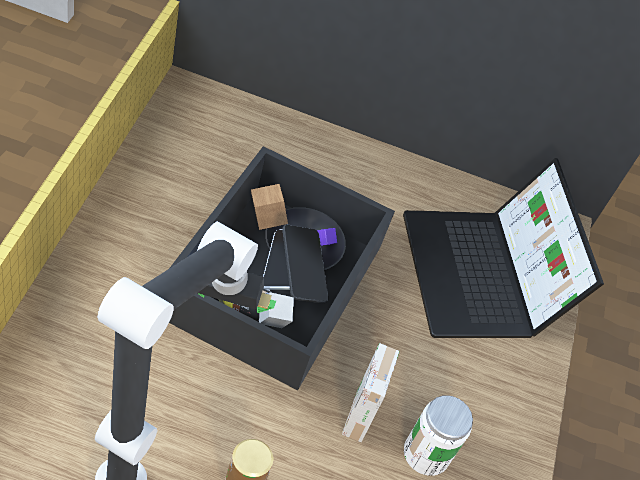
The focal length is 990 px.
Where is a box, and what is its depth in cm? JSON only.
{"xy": [370, 392], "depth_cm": 164.6}
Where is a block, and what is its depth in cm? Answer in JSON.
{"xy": [279, 312], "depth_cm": 175.0}
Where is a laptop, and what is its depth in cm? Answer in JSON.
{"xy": [503, 262], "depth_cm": 209.0}
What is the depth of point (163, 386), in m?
1.76
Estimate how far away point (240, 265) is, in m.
1.44
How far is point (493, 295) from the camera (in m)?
2.03
